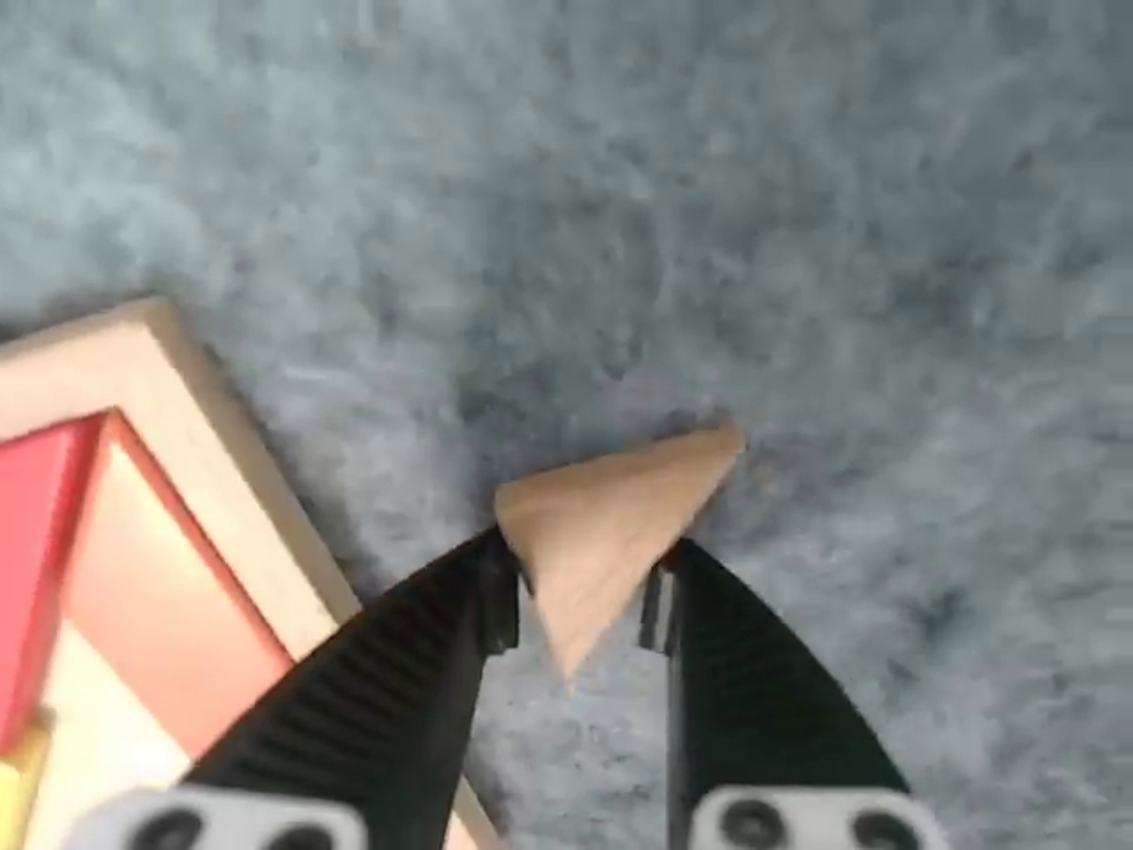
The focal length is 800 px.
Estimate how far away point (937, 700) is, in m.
0.15
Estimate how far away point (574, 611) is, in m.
0.12
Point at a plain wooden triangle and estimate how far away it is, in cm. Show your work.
Location: (611, 507)
Edges: (547, 471), (658, 558)
Apparent size = sqrt((658 - 547)^2 + (558 - 471)^2) = 141 px
True size: about 2.1 cm
Depth = focal length * true size / apparent size = 800 * 2.1 / 141 = 11.9 cm
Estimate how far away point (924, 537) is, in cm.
13.1
